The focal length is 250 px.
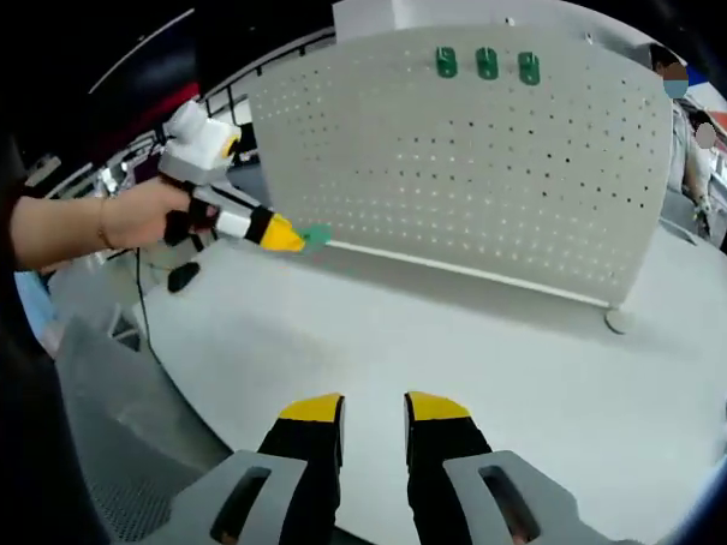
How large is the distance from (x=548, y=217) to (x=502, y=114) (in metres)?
0.147

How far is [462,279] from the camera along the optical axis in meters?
0.376

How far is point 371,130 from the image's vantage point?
33.1 cm

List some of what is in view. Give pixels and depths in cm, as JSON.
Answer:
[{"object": "table", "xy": [465, 351], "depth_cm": 27.0}, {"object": "board", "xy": [465, 171], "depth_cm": 29.9}]

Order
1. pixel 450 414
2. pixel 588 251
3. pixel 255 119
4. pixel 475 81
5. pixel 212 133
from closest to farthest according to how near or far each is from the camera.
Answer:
pixel 450 414, pixel 212 133, pixel 475 81, pixel 588 251, pixel 255 119

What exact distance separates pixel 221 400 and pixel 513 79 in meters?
0.517

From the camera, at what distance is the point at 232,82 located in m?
3.443

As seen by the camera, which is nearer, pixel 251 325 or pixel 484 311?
pixel 484 311

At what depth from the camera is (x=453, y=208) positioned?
339 mm

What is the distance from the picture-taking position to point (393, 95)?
28.3 centimetres

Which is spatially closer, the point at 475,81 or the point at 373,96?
the point at 475,81

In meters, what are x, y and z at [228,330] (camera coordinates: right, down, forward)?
(-0.206, 0.088, 0.345)

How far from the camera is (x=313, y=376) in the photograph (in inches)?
10.64

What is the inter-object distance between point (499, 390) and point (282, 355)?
257mm

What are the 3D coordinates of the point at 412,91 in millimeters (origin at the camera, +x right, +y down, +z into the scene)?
(62, -237, 267)

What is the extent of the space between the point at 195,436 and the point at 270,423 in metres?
0.113

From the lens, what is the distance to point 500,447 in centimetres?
17.0

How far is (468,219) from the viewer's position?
0.337 meters
